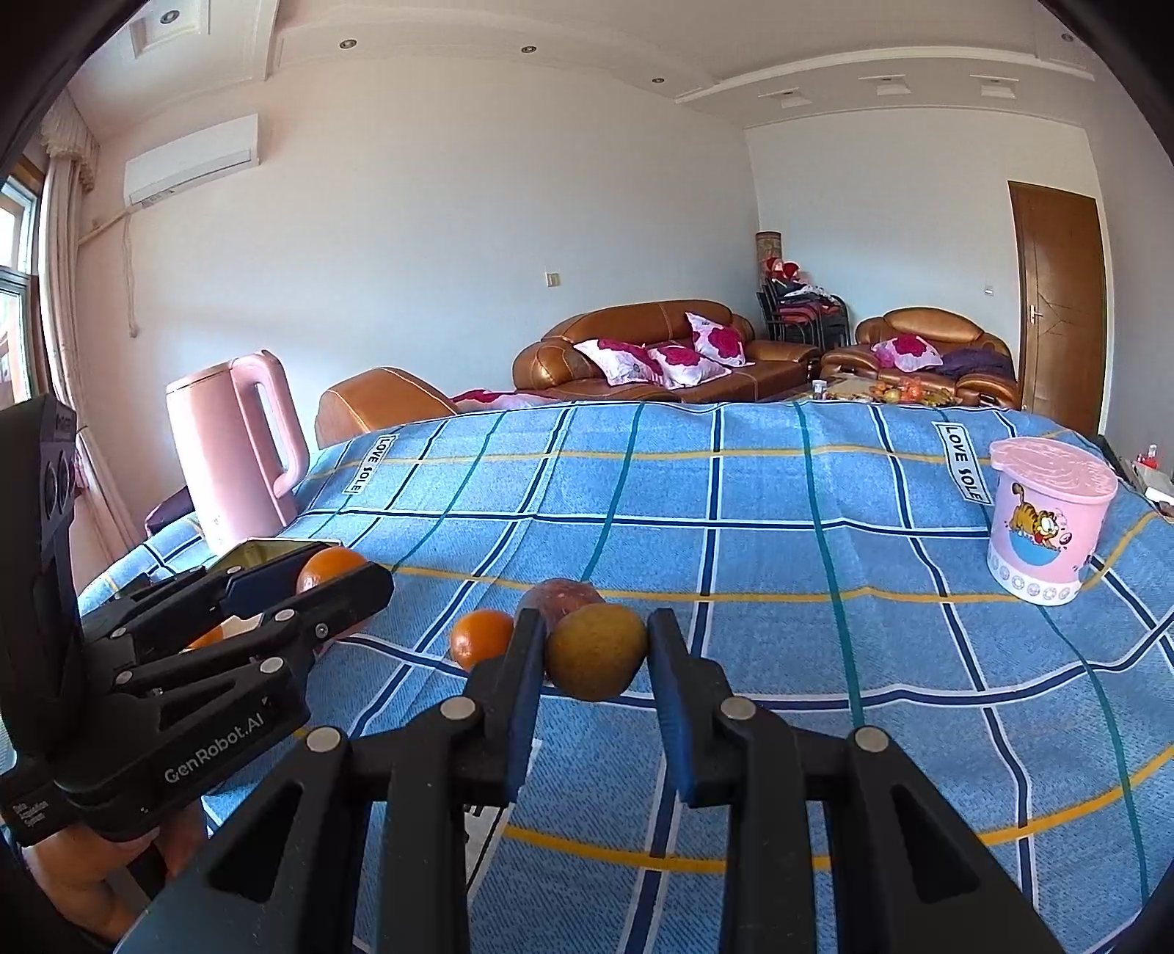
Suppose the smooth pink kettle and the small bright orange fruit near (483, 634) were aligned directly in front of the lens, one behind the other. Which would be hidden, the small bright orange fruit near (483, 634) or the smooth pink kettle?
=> The smooth pink kettle.
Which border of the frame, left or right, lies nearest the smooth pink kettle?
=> Left.
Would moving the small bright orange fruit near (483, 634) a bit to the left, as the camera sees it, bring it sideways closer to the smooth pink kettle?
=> Yes.
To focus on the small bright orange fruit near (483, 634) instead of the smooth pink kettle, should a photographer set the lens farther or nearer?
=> Nearer.
